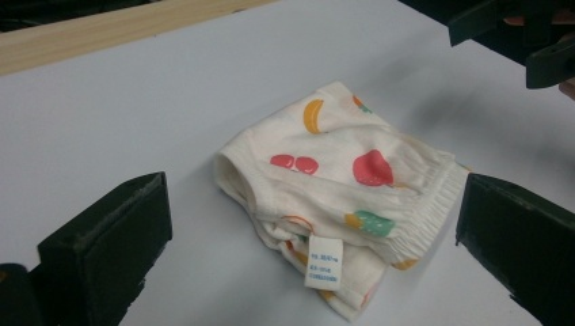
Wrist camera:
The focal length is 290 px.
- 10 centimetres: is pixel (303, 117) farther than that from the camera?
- yep
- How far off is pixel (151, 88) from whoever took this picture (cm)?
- The camera is 24.5 centimetres from pixel (151, 88).
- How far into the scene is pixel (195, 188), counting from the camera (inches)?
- That's 7.6 inches.
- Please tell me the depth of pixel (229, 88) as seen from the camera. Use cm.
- Somewhere near 26.4 centimetres.
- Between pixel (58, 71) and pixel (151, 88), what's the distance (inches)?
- Best guess: 2.9 inches.
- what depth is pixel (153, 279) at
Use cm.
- Roughly 15.3 centimetres from the viewpoint.
